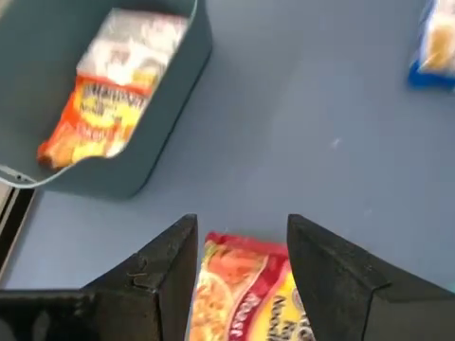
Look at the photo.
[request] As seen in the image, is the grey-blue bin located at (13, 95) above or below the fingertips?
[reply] above
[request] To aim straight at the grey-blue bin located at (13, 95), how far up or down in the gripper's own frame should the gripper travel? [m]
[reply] 0.022 m up
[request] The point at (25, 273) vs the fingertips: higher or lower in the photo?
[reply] lower
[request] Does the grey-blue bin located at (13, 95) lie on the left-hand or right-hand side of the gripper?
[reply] left
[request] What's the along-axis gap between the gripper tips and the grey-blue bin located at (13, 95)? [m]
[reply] around 0.249 m
